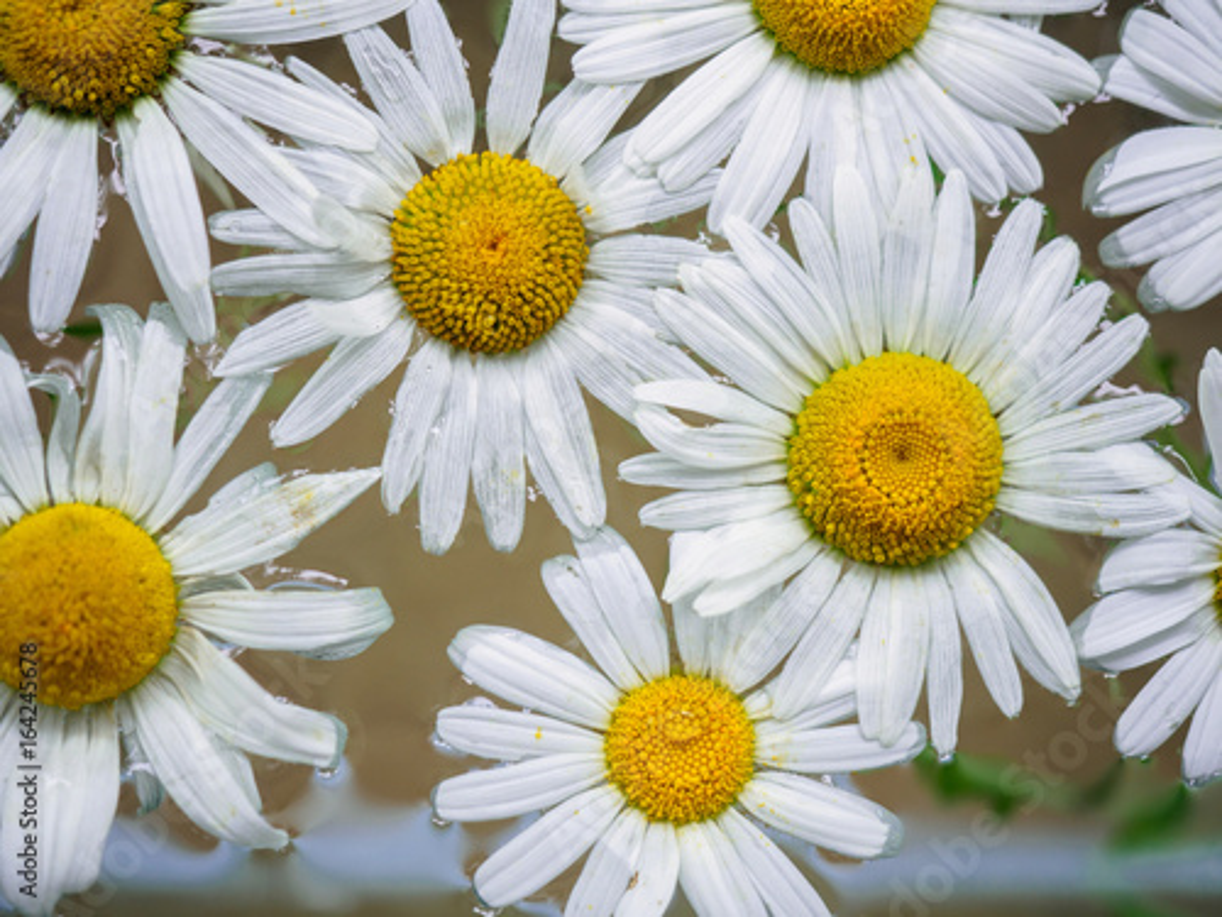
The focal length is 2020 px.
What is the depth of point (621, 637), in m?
0.200
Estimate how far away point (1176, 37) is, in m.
0.200
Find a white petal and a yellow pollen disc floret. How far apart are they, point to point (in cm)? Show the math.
White petal: pixel (64, 228), depth ≈ 19.3 cm
Yellow pollen disc floret: pixel (895, 458), depth ≈ 19.0 cm
Gap in the image plane ≈ 8.2 cm
Depth gap = 19.3 − 19.0 = 0.3 cm
Straight-line distance = √(gap in the image plane² + depth gap²) = √(8.2² + 0.3²) = 8.2 cm
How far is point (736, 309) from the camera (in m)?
0.193
